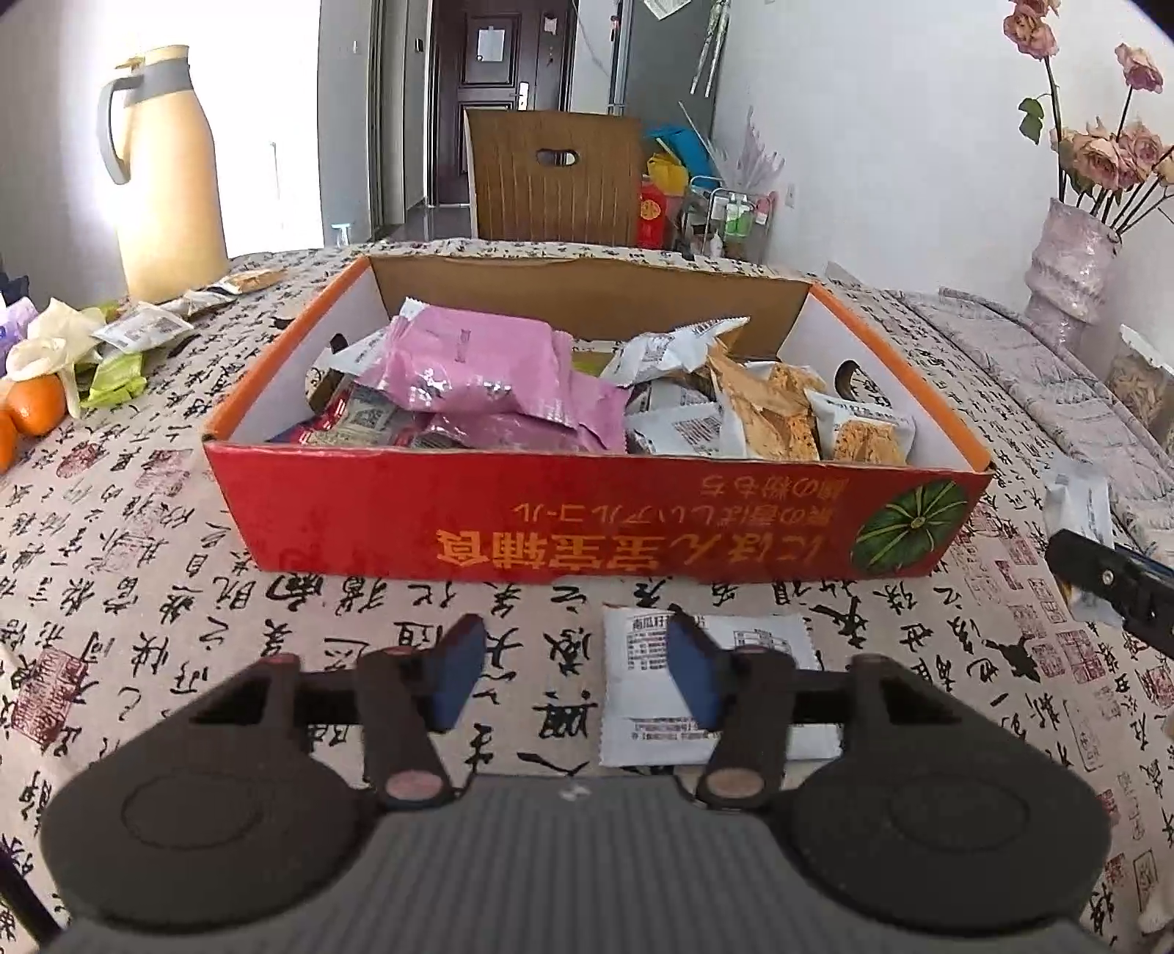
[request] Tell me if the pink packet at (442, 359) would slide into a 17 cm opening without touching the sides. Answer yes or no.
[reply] yes
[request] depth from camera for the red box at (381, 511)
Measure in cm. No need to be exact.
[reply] approximately 18 cm
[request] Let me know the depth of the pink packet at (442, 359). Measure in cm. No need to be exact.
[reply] approximately 21 cm
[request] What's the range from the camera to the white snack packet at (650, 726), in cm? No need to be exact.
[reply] approximately 17 cm
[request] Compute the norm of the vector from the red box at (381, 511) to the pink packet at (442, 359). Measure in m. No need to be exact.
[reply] approximately 0.07 m
